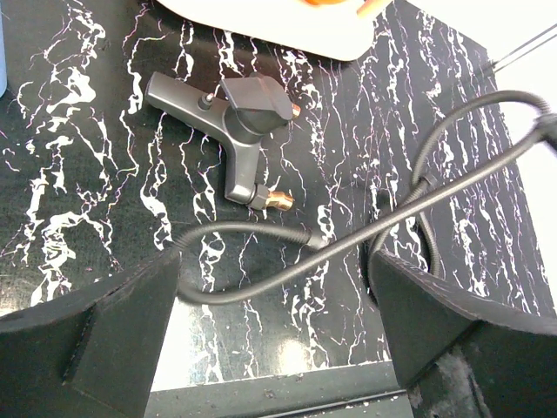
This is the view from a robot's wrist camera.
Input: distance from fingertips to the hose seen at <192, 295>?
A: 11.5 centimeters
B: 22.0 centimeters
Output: B: 22.0 centimeters
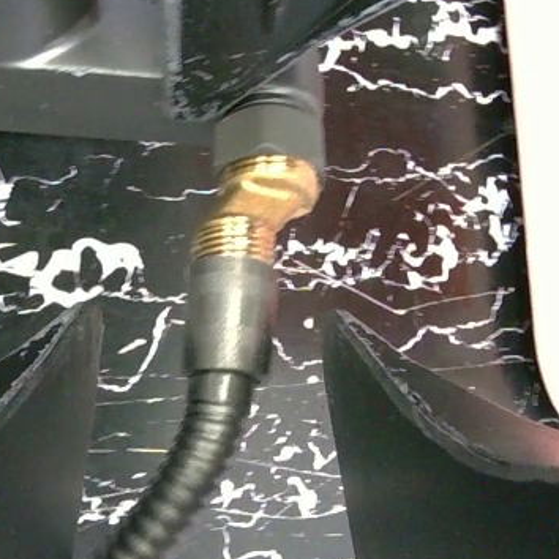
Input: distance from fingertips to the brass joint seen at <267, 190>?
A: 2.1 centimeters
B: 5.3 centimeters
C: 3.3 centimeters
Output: C: 3.3 centimeters
